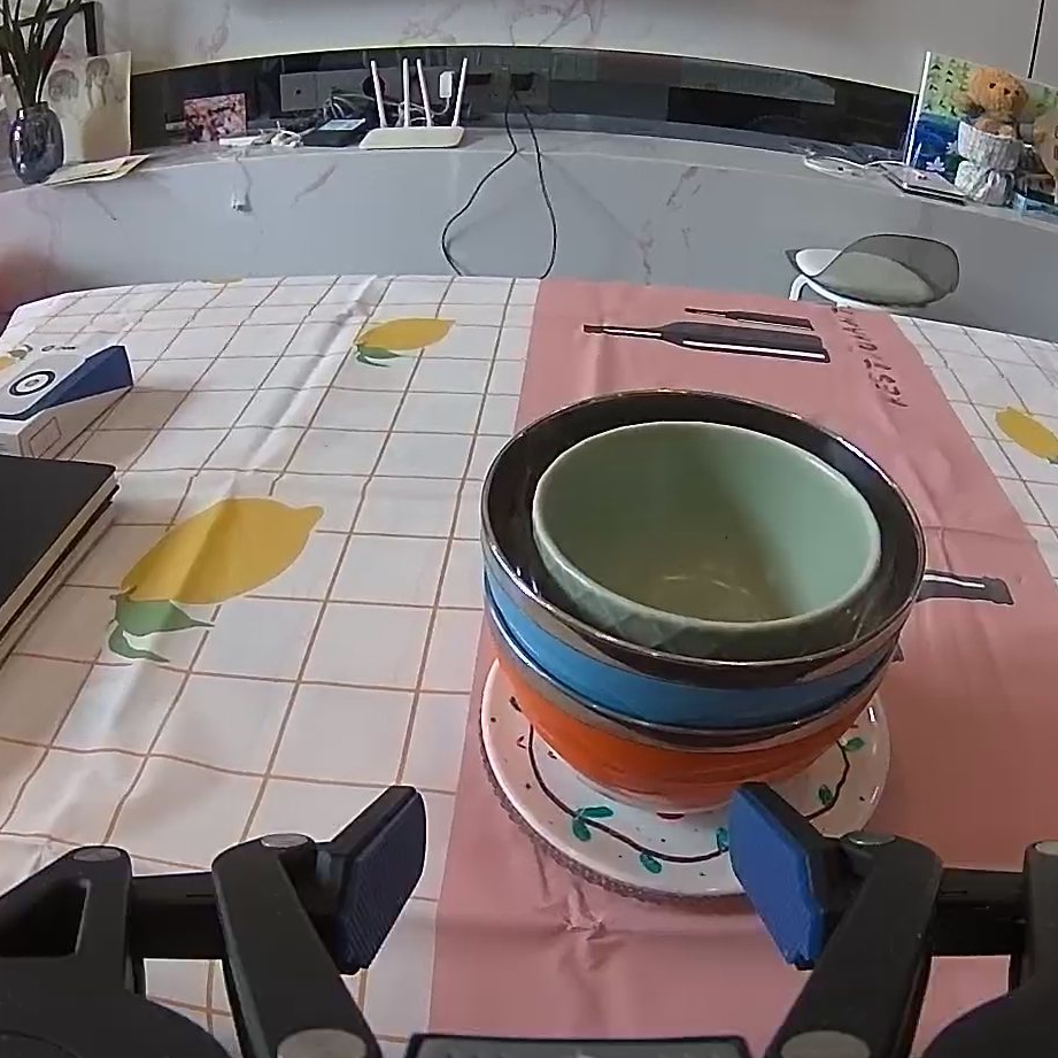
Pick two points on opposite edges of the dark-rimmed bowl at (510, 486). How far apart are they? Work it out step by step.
True span ≈ 11.9 cm
Edges: (486, 485), (916, 594)
Apparent span = sqrt((916 - 486)^2 + (594 - 485)^2) = 444 px
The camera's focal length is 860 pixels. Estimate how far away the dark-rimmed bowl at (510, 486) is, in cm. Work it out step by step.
Depth = focal length * true span / apparent span = 860 * 11.9 / 444 = 23.0 cm
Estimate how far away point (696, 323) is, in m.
0.592
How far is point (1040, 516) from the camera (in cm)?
44.3
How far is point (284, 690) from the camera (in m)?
0.318
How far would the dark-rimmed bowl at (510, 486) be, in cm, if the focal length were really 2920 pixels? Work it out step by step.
Depth = focal length * true span / apparent span = 2920 * 11.9 / 444 = 78.3 cm
